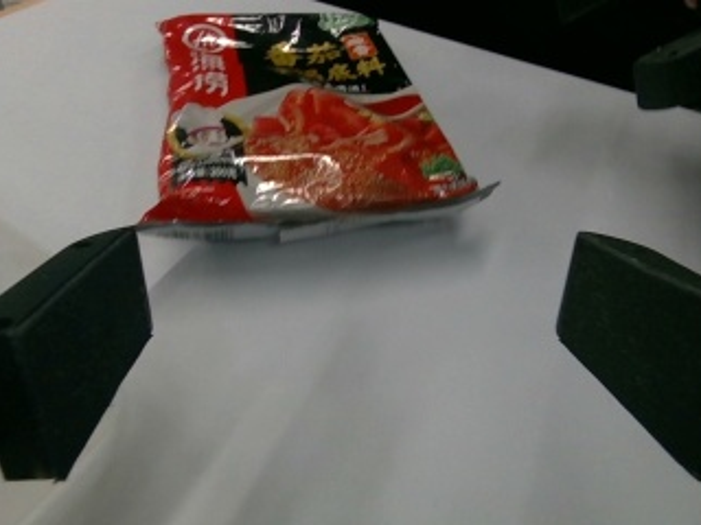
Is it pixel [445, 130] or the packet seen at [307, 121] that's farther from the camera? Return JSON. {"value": "pixel [445, 130]"}
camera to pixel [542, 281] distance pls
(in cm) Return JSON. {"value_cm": 22.5}
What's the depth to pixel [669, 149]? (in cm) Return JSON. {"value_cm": 30.4}
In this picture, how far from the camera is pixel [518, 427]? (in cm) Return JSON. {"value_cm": 17.6}
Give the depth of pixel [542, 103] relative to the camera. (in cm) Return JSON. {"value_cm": 32.7}
